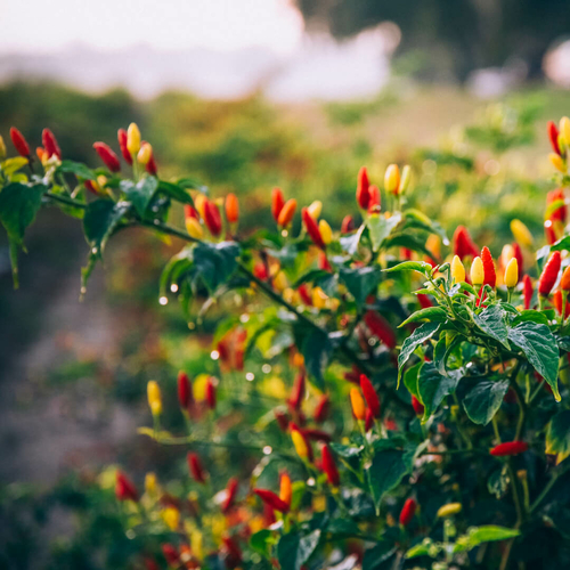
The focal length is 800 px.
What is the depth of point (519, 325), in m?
0.482
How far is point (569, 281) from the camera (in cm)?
51.6
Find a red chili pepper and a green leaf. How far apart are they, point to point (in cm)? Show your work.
Red chili pepper: pixel (550, 275), depth ≈ 53.3 cm
Green leaf: pixel (538, 350), depth ≈ 46.1 cm
Offset across the image ≈ 5.4 cm
Depth offset = 53.3 - 46.1 = 7.2 cm
Total distance = √(offset across the image² + depth offset²) = √(5.4² + 7.2²) = 9.0 cm
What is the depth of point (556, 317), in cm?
53.1
